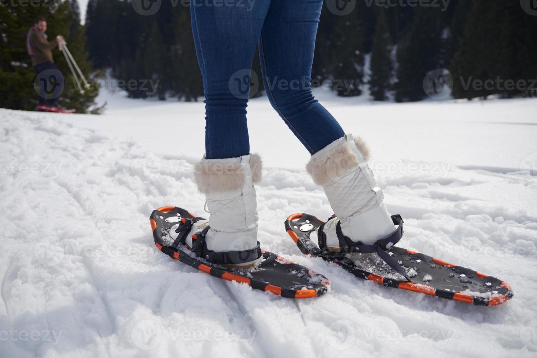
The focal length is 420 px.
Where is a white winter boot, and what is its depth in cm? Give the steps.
Position in the image: (350, 195)
Endpoints: (335, 140), (363, 243)
Apparent size = sqrt((363 - 335)^2 + (243 - 140)^2) = 107 px
True size ≈ 29.8 cm
Distance from the camera = focal length * true size / apparent size = 420 * 29.8 / 107 = 117.0 cm
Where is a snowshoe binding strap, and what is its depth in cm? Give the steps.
Position in the image: (366, 248)
Endpoints: (317, 236), (398, 241)
Apparent size = sqrt((398 - 317)^2 + (241 - 236)^2) = 81 px
True size ≈ 22.8 cm
Distance from the camera = focal length * true size / apparent size = 420 * 22.8 / 81 = 118.2 cm
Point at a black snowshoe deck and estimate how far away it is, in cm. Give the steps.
Position in the image: (412, 265)
Endpoints: (285, 228), (510, 297)
Apparent size = sqrt((510 - 285)^2 + (297 - 228)^2) = 235 px
True size ≈ 64.9 cm
Distance from the camera = focal length * true size / apparent size = 420 * 64.9 / 235 = 116.0 cm
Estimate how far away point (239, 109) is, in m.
1.155
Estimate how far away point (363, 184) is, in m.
1.171
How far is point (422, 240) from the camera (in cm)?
132.7
